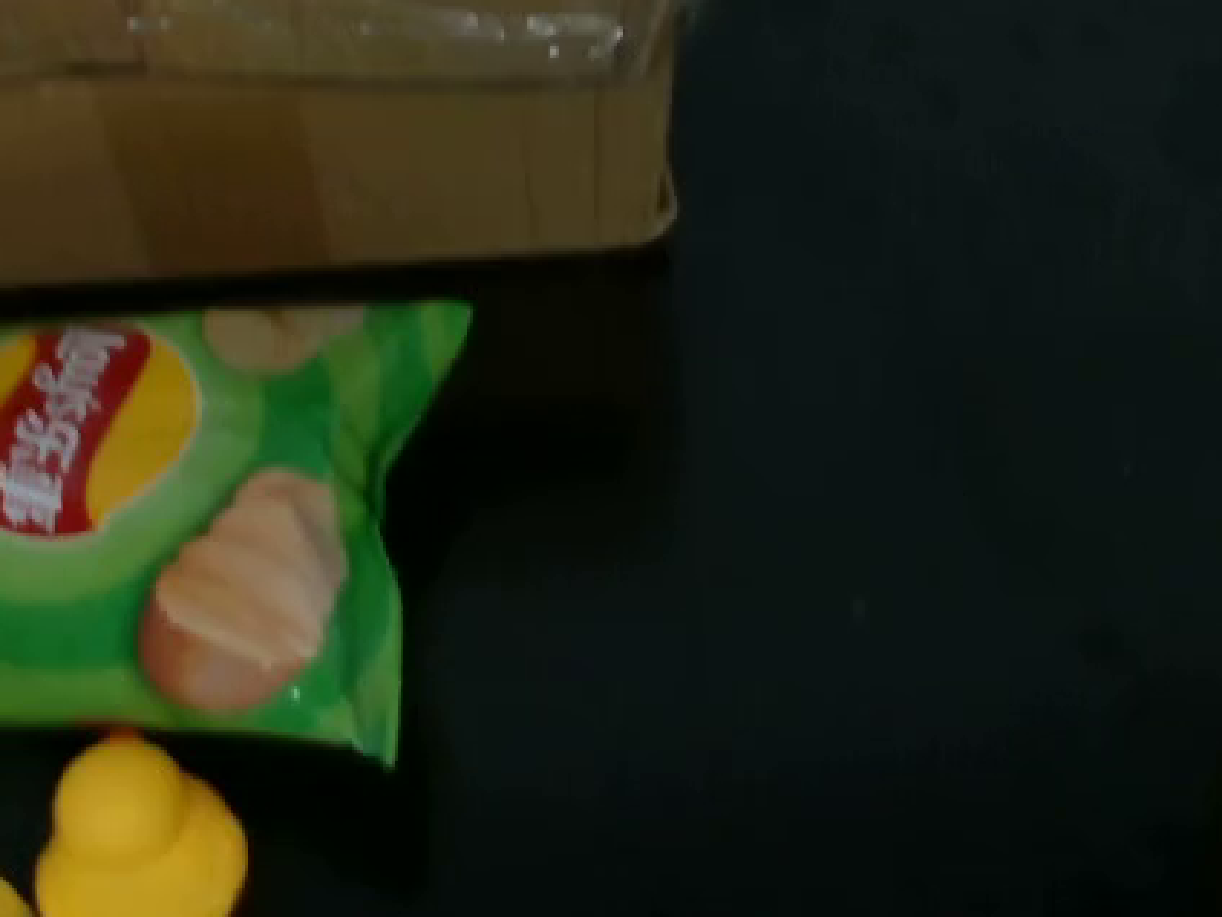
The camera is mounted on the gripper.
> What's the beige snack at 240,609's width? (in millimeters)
39mm.
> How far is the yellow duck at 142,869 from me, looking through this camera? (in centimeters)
39.8cm.
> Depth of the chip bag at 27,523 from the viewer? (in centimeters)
40.0cm.
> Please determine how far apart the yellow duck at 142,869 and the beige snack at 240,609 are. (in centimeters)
6.4cm.
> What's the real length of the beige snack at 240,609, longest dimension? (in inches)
2.2in.
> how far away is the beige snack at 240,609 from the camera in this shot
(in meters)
0.392m.
